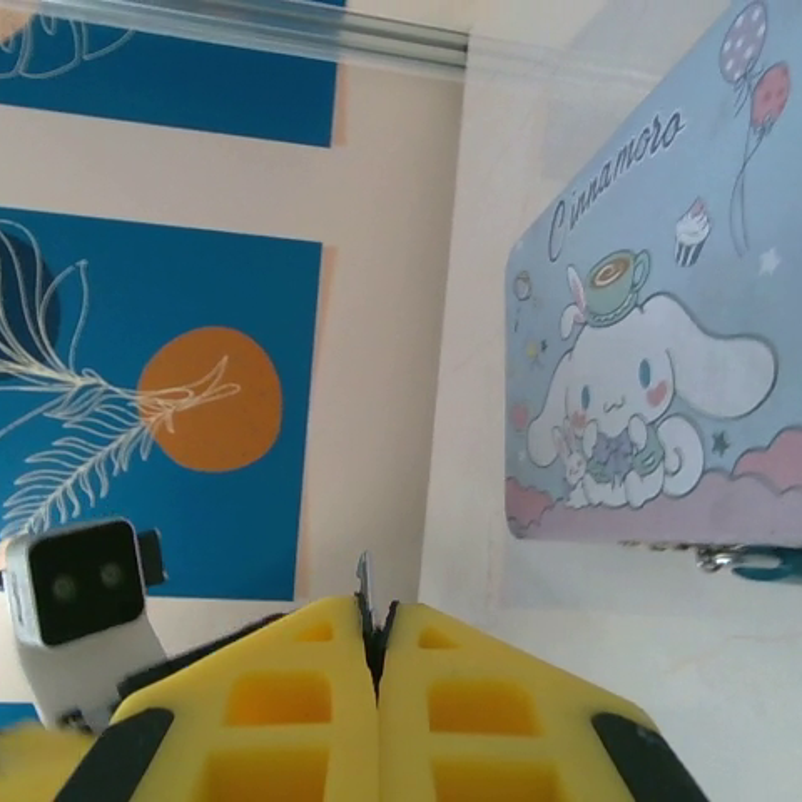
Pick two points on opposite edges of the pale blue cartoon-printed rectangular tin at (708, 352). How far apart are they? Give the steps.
Physical size ≈ 12.7 cm
Edges: (708, 32), (708, 540)
Size in pixels = 540 - 32 = 508 px
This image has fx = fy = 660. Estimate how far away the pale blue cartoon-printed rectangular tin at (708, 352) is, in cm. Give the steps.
Depth = focal length × physical size / size in pixels = 660 × 12.7 / 508 = 16.5 cm
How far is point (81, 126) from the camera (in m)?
0.70
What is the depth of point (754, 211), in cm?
14.5
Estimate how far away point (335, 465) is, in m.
0.75
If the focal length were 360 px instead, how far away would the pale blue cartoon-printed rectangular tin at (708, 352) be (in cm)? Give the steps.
Depth = focal length × physical size / size in pixels = 360 × 12.7 / 508 = 9.0 cm
